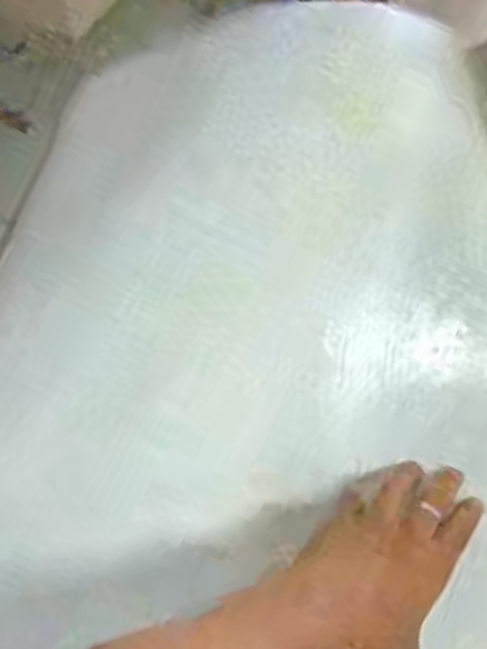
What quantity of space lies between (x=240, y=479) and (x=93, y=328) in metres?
0.151

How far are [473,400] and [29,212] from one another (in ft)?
1.237

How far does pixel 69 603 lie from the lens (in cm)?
70.3

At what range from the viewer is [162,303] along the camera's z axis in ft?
2.485

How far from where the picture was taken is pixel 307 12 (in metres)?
0.775

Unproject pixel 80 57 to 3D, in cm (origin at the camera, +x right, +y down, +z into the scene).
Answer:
(-14.3, -23.6, 92.4)

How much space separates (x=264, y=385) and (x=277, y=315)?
5.2 cm

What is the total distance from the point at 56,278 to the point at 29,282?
0.020 m

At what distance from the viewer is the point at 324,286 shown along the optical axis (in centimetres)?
75.3

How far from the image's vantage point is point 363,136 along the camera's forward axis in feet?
2.494

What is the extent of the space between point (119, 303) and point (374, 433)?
0.206m

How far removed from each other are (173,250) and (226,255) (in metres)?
0.039

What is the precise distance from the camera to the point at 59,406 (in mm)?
737

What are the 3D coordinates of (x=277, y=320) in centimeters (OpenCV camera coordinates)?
(2.5, -0.3, 75.3)

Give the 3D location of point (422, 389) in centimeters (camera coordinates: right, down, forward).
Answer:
(12.7, 4.6, 72.7)

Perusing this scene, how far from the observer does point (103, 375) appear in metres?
0.746

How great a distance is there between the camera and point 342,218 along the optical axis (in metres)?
0.757

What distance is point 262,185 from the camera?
768 millimetres
